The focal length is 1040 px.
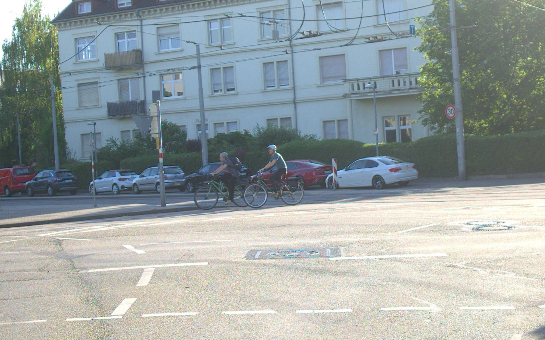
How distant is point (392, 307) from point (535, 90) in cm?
4161

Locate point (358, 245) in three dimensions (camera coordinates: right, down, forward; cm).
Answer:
(125, 108, 1505)

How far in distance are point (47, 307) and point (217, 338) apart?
2751 millimetres

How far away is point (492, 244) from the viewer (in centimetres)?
1468

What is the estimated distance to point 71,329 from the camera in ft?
29.5

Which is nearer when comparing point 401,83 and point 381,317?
point 381,317

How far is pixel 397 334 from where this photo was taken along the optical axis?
831 cm

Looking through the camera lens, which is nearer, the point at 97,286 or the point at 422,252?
the point at 97,286

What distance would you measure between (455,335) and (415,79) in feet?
192

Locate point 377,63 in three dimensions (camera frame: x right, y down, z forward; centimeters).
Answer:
(695, -702, 6891)

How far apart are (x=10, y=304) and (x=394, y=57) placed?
194 ft

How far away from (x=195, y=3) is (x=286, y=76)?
9138 mm

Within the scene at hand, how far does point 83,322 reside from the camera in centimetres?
944

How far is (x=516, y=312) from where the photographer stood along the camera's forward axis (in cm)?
928

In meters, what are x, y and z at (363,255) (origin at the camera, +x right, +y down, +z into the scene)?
(1.21, 1.12, 13.81)

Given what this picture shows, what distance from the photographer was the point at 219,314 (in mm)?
9506

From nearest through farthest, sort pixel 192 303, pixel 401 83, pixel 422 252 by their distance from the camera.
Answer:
1. pixel 192 303
2. pixel 422 252
3. pixel 401 83

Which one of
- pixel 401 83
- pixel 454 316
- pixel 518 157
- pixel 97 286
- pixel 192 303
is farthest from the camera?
pixel 401 83

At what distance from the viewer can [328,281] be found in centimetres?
1149

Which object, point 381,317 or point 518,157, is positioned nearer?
point 381,317

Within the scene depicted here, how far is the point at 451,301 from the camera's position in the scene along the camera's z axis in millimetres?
9994

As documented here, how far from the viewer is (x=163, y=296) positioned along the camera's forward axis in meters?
10.7

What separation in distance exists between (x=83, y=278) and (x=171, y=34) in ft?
216
